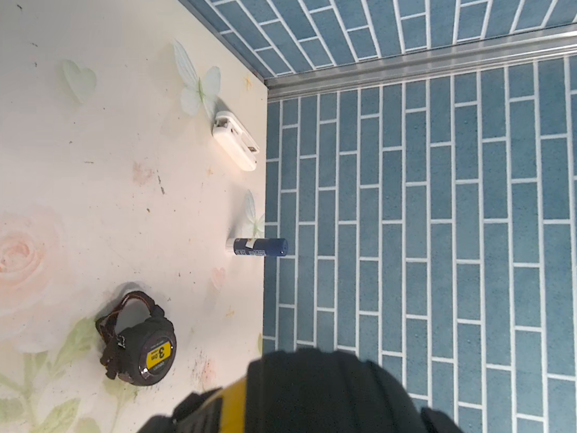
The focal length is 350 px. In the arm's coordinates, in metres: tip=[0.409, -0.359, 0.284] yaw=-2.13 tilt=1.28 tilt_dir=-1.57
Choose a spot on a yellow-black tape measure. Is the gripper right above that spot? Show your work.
Yellow-black tape measure: at (234, 427)
Where the gripper would land: (201, 403)
Error right in the picture ≈ -0.025 m (measured parallel to the ground, though from here the point appears right of the landing spot)
Error up in the picture ≈ 0.008 m (measured parallel to the ground, though from here the point appears below the landing spot)
Picture right, in the arm's axes = (cos(yaw), sin(yaw)) = (cos(-2.13), sin(-2.13)) = (-0.531, -0.848)
Picture up, in the arm's axes = (-sin(yaw), cos(yaw)) = (0.848, -0.531)
Move = error right × picture right + error up × picture up = -0.025 × (-0.531, -0.848) + 0.008 × (0.848, -0.531) = (0.020, 0.017) m
Goal = tip + move = (0.409, -0.359) + (0.020, 0.017) = (0.429, -0.342) m
Distance to move = √(0.020² + 0.017²) = 0.026 m
Lined up (within 0.02 m)? 0.026 ≥ 0.02, so no
